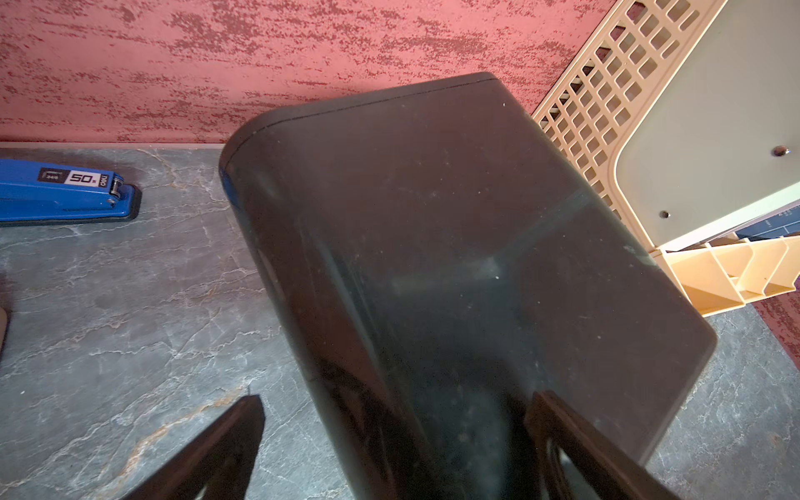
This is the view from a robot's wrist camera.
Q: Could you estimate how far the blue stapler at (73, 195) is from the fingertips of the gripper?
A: Around 0.319 m to the blue stapler at (73, 195).
